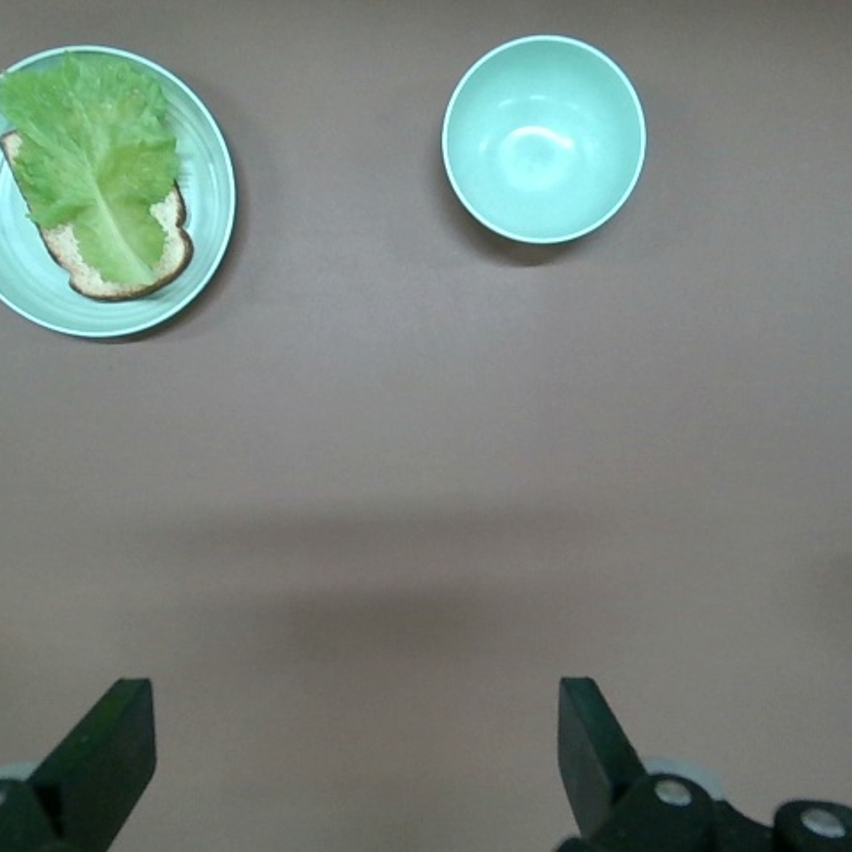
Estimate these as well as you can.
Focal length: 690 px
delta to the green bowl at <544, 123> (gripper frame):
right 4.4 inches, up 10.1 inches and forward 13.9 inches
